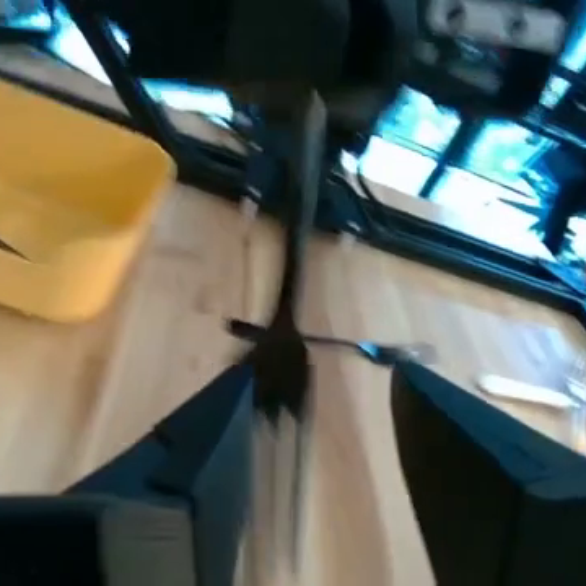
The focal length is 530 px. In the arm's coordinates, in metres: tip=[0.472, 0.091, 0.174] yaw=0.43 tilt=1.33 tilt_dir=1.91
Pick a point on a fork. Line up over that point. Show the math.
Fork: at (380, 355)
Spot straight below the gripper: below the image
Gap right in the image ≈ 0.143 m
Gap up in the image ≈ 0.246 m
Image right, in the arm's axes = (cos(yaw), sin(yaw)) = (cos(0.43), sin(0.43)) = (0.909, 0.417)
Image up, in the arm's axes = (-sin(yaw), cos(yaw)) = (-0.417, 0.909)
Move = gap right · image right + gap up · image up = 0.143 · (0.909, 0.417) + 0.246 · (-0.417, 0.909) = (0.027, 0.283) m
New position = tip + move = (0.472, 0.091) + (0.027, 0.283) = (0.499, 0.374) m
Distance to move = √(0.027² + 0.283²) = 0.284 m
Lined up already (within 0.02 m)? 0.284 ≥ 0.02, so no
